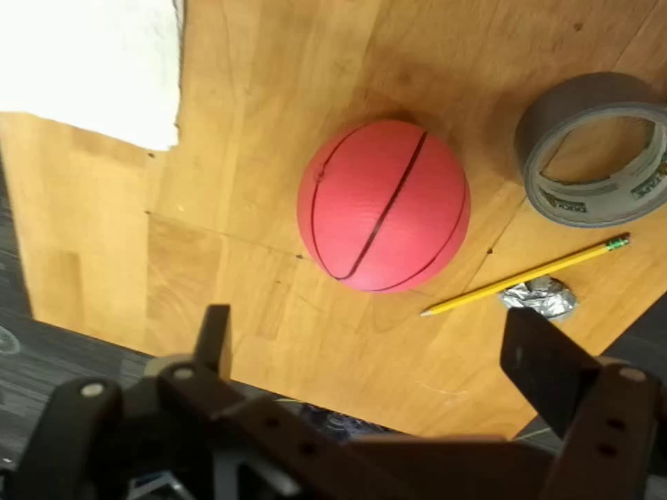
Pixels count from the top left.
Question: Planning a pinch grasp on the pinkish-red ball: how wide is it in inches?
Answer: 4.5

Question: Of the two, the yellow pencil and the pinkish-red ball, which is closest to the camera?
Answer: pinkish-red ball

